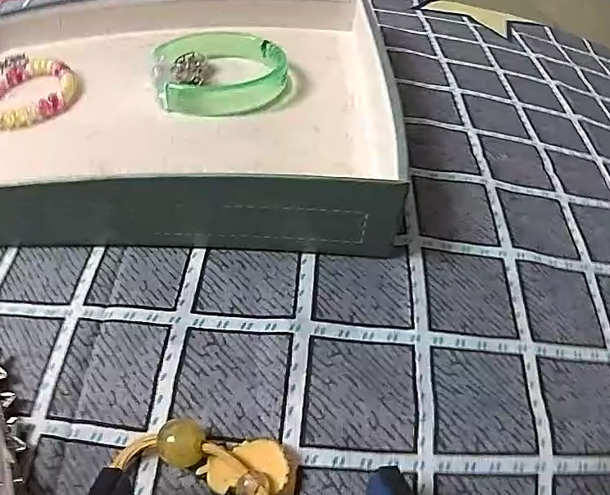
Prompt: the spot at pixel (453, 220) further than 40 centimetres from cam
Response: no

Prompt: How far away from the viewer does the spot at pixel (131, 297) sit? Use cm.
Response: roughly 16 centimetres

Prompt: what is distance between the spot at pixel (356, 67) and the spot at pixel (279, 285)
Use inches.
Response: roughly 6 inches

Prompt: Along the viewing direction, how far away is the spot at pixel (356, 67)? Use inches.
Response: roughly 11 inches

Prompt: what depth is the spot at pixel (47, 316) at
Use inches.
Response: roughly 6 inches

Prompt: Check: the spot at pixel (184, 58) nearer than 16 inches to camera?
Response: yes

